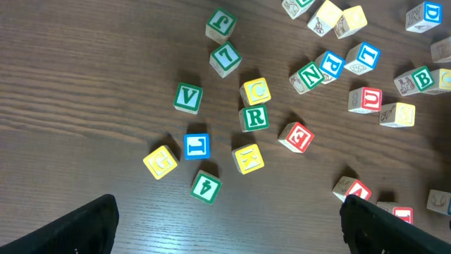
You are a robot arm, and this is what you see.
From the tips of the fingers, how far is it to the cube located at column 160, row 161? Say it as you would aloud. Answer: nineteen centimetres
